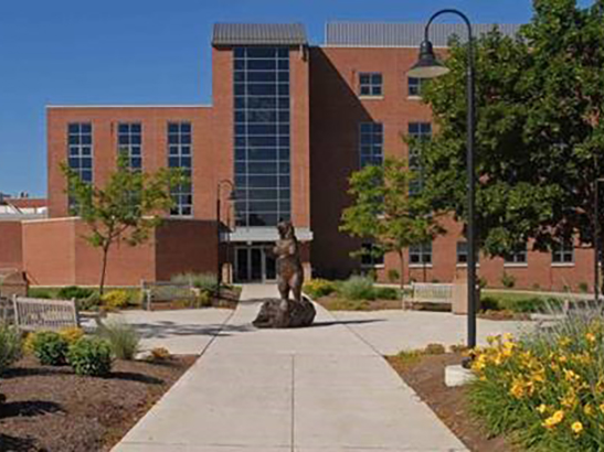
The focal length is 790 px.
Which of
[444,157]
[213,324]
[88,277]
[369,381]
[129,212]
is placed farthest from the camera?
[88,277]

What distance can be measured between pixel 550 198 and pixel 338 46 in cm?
3700

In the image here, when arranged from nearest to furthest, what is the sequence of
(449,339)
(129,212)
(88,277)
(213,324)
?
(449,339) < (213,324) < (129,212) < (88,277)

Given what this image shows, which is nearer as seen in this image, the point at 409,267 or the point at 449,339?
the point at 449,339

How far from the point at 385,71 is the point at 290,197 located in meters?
11.6

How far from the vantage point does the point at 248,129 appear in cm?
5340

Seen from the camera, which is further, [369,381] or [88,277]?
[88,277]

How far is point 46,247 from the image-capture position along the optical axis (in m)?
49.8

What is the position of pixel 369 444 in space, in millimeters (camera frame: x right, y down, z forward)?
(610, 1988, 7180)

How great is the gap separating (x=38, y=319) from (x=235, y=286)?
3097 centimetres

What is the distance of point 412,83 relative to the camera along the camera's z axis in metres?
55.7

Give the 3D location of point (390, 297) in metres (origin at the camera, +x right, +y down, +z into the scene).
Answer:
(3.25, 2.63, 29.25)

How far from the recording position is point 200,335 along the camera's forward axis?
1678 centimetres

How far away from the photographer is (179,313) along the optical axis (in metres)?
23.2

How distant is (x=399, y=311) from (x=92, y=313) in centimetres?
926

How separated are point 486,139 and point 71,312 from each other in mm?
12431

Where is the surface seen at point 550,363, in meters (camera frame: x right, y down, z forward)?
(2.24, 1.24, 7.21)

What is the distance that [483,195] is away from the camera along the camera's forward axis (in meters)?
21.7

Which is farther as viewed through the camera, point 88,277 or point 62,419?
point 88,277

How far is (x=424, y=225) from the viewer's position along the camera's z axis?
32517 mm

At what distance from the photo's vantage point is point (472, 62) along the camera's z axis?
11052 millimetres

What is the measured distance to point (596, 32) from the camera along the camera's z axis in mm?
21756

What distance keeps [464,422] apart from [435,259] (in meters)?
47.9
